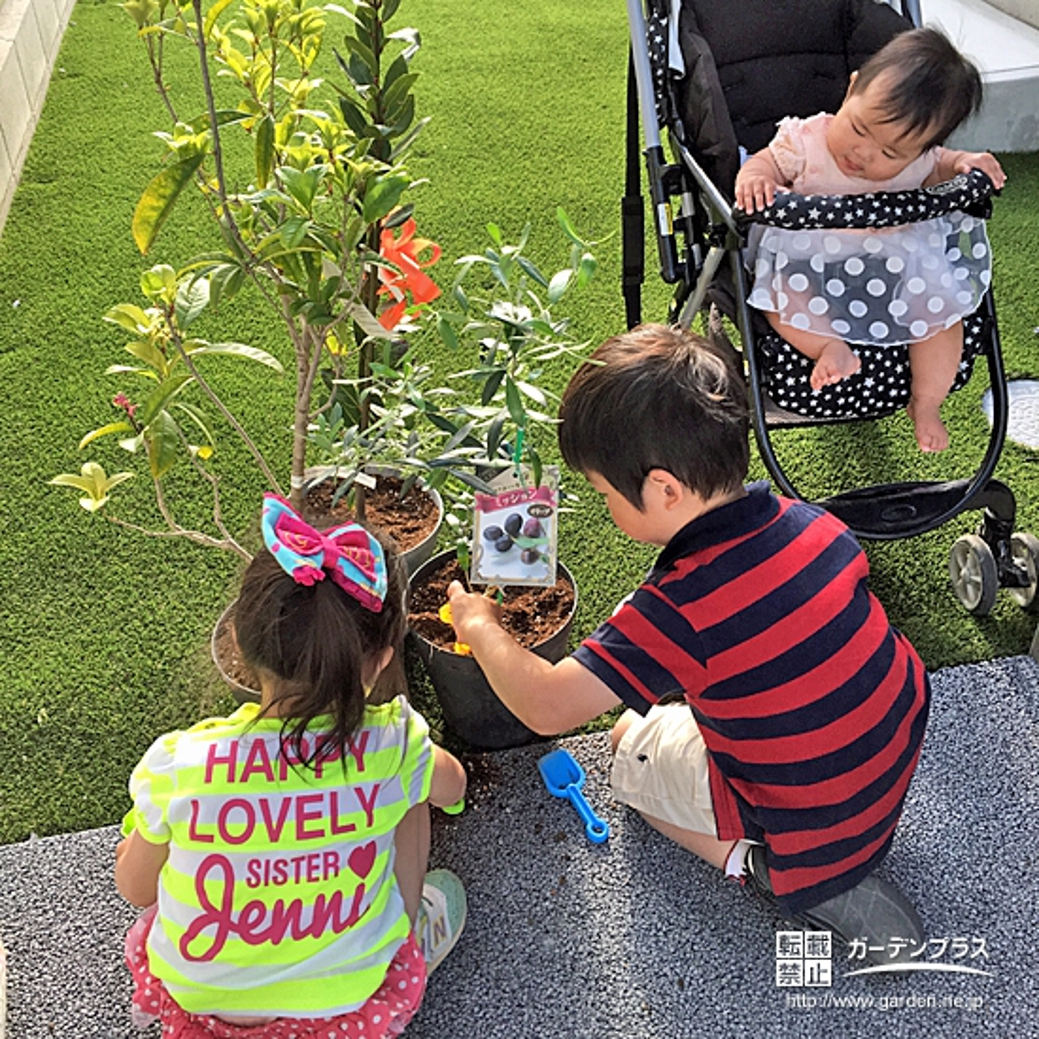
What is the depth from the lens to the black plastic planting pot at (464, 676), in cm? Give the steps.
Opposite edges: (454, 549), (454, 735)
Actual span across the line of sight ≈ 33.0 cm
Span in the image = 735 − 549 = 186 px
Focal length ≈ 1100 px
Distance from the camera = focal length × actual span ÷ span in the image = 1100 × 33.0 ÷ 186 = 195.2 cm
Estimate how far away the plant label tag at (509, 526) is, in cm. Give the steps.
Opposite edges: (521, 464), (522, 586)
Actual span across the line of sight ≈ 19.2 cm
Span in the image = √((522 − 521)² + (586 − 464)²) = 122 px
Distance from the camera = focal length × actual span ÷ span in the image = 1100 × 19.2 ÷ 122 = 173.1 cm
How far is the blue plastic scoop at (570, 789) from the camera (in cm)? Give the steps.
Opposite edges: (554, 749), (597, 844)
Actual span across the line of sight ≈ 18.5 cm
Span in the image = √((597 − 554)² + (844 − 749)²) = 104 px
Distance from the camera = focal length × actual span ÷ span in the image = 1100 × 18.5 ÷ 104 = 195.7 cm
